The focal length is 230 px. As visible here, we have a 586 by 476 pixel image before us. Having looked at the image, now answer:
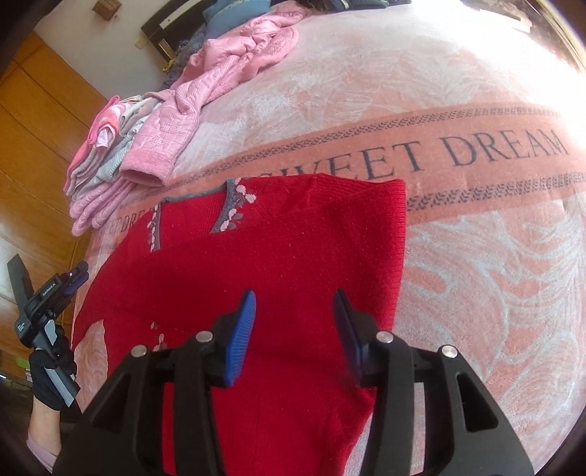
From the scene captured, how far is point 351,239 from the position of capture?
0.526 feet

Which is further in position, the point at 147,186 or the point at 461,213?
the point at 147,186

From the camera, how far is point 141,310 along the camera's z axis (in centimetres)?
25.4

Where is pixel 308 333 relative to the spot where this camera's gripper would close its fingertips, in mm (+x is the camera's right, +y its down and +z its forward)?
(9, 31, 23)

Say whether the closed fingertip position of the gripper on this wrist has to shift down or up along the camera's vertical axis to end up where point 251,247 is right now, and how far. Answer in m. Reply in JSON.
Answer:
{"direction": "up", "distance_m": 0.030}

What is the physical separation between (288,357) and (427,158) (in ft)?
0.698

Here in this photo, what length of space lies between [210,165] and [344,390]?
33.2 centimetres

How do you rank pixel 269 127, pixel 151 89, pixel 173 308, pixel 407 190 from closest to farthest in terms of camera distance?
1. pixel 407 190
2. pixel 173 308
3. pixel 269 127
4. pixel 151 89

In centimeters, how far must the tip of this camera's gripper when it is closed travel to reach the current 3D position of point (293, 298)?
3.9

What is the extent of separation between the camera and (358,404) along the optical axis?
12.0 cm

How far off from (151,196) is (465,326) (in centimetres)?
50.2

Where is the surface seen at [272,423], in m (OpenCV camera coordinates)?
(-0.018, 0.149, 0.136)

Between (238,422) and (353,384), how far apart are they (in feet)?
0.360

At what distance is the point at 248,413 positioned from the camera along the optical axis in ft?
0.481

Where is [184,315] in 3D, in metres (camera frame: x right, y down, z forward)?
(-0.116, 0.080, 0.207)

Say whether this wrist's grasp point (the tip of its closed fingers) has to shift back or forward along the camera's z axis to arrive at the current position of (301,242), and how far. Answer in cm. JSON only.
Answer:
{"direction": "forward", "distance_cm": 4.9}

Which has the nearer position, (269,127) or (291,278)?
(291,278)

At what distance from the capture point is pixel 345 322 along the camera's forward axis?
0.303ft

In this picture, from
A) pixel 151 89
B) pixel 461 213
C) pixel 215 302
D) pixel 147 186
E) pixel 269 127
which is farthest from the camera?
pixel 151 89

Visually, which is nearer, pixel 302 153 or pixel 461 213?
pixel 461 213

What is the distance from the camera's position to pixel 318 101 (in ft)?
0.908

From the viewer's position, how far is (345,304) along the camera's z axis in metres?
0.102

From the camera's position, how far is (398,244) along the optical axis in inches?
5.67

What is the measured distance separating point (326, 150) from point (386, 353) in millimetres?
215

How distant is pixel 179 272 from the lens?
223 mm

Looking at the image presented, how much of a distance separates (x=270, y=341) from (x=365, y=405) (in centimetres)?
8.8

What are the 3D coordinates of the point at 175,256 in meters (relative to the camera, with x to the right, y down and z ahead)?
(-0.139, 0.020, 0.237)
